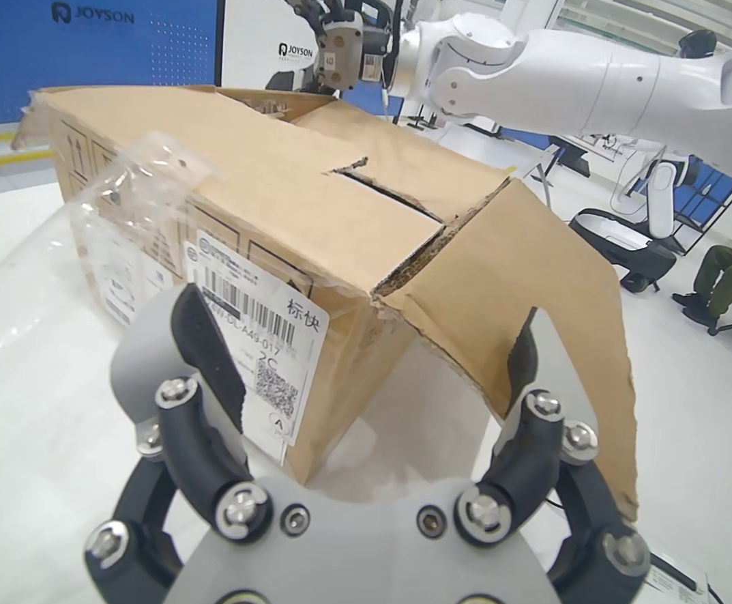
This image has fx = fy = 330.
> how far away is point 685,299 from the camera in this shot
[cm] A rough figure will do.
228
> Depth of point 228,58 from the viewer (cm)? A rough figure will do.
207
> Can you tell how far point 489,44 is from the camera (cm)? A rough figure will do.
31
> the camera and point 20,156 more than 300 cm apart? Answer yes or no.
no
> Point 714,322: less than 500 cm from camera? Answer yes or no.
yes
